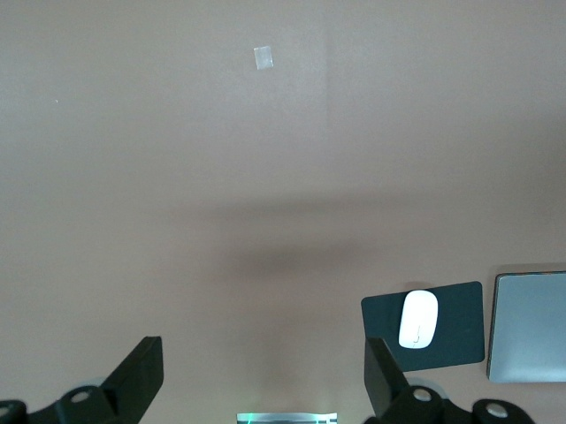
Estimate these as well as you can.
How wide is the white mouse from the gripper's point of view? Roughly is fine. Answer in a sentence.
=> The width across the white mouse works out to 2 inches.
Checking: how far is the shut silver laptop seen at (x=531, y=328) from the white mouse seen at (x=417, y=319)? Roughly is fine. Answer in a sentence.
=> The distance separating the shut silver laptop and the white mouse is roughly 8 inches.
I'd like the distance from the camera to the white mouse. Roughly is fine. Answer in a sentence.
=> From where the picture was taken, the white mouse is about 23 inches away.
